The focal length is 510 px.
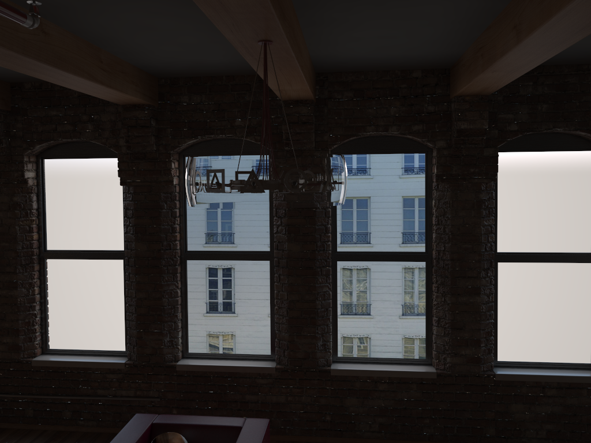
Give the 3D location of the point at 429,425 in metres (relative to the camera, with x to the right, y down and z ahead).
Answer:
(1.22, 2.07, 4.64)

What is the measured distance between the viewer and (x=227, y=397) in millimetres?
4829

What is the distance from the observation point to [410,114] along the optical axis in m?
4.52

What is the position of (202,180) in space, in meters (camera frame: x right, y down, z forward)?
(-0.41, -0.08, 2.27)

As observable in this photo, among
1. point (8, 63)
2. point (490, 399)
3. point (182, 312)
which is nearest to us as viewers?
point (8, 63)

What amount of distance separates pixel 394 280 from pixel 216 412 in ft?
6.90

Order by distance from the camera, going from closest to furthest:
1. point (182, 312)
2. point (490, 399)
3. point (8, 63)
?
1. point (8, 63)
2. point (490, 399)
3. point (182, 312)

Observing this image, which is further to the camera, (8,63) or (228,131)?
(228,131)

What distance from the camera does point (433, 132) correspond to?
4493mm

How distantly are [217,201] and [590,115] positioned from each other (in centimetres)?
362

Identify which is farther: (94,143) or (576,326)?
(94,143)

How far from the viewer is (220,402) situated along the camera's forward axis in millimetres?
4840

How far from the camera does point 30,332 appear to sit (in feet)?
16.6

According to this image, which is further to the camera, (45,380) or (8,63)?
(45,380)

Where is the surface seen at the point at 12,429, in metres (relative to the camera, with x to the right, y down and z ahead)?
(-2.79, 2.28, 5.04)

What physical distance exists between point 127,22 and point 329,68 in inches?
74.3

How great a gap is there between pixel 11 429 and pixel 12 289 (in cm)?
138

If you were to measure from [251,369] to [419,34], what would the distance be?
10.8ft

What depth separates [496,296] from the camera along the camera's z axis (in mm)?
4690

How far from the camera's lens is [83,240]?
5.13 m

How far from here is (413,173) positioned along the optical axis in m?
4.76

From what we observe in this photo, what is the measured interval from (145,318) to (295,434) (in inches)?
70.4

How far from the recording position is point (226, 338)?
4987mm
